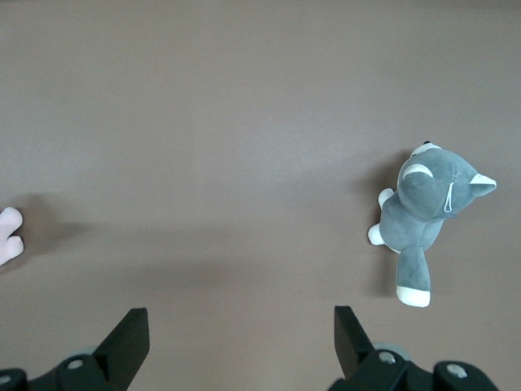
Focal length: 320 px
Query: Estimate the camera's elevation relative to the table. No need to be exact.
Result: 61cm
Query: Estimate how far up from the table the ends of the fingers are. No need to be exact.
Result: 45cm
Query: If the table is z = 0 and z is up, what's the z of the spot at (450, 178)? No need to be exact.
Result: 15cm
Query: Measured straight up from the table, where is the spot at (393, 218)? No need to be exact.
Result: 7cm
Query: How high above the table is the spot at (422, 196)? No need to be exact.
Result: 14cm
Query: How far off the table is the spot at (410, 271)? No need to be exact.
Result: 11cm
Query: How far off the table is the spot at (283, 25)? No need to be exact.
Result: 0cm
